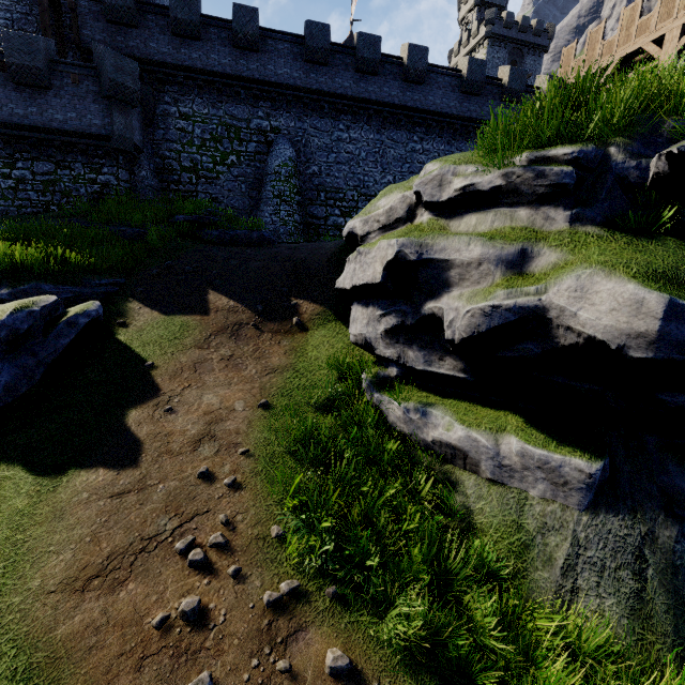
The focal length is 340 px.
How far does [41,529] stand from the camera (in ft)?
16.6

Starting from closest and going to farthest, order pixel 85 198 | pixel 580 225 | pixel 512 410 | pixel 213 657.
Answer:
pixel 213 657
pixel 580 225
pixel 512 410
pixel 85 198

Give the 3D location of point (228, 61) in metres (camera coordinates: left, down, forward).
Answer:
(6.23, -15.36, 18.72)

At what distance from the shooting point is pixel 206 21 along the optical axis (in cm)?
1802

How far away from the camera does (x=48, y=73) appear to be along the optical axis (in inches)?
587

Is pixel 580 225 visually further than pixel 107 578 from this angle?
Yes

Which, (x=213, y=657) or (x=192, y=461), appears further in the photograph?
(x=192, y=461)

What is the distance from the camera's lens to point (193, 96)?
19.1 metres

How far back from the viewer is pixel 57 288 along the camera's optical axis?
1006cm

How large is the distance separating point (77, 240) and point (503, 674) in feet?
52.9

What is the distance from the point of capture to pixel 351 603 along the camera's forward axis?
4.90 metres

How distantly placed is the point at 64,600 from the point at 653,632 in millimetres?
7784

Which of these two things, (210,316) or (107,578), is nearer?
(107,578)

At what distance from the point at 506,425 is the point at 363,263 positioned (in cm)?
415

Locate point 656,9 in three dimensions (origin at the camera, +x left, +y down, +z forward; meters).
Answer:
(-16.01, -16.99, 17.45)

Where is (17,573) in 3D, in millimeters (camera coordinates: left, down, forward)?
(4324, 3070, 4559)

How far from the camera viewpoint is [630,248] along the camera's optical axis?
4.93 m

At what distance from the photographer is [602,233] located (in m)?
5.23

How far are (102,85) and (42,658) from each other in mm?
20449

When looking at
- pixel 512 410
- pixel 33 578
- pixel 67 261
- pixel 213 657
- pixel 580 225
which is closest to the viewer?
pixel 213 657

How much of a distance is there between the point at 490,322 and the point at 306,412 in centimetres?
465

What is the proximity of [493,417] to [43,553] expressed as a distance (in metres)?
7.27

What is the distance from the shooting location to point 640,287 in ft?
14.2
